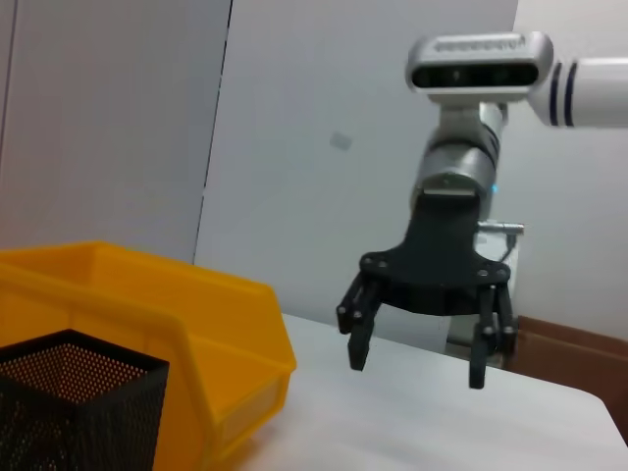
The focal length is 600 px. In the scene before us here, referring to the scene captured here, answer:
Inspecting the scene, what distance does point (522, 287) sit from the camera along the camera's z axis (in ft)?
9.202

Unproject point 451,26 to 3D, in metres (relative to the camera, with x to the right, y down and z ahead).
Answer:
(0.200, -0.294, 0.833)

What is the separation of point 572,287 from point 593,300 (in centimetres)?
10.5

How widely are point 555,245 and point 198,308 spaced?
2555mm

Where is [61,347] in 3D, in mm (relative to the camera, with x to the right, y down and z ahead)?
(-143, 64, 352)

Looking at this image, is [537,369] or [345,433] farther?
[537,369]

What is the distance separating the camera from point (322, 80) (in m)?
0.877

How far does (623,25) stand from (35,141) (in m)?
2.684

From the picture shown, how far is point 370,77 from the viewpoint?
2.828 feet

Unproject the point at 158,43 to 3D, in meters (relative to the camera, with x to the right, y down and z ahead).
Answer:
(-0.182, -0.239, 0.739)

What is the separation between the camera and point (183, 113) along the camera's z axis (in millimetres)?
828

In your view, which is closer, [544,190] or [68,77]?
[68,77]

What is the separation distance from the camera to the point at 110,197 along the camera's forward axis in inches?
27.82

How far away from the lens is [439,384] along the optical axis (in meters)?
0.708

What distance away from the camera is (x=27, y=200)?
58.2cm

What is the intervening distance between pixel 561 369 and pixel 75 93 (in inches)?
86.63

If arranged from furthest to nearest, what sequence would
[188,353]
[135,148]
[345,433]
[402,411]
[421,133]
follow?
[421,133]
[135,148]
[402,411]
[345,433]
[188,353]

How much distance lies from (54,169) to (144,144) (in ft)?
0.528

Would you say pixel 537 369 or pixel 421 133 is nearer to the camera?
pixel 421 133

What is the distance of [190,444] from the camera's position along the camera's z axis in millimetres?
388

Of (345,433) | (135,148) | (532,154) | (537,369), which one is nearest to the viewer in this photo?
(345,433)

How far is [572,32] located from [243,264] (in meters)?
2.291

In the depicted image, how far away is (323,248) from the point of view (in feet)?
2.963
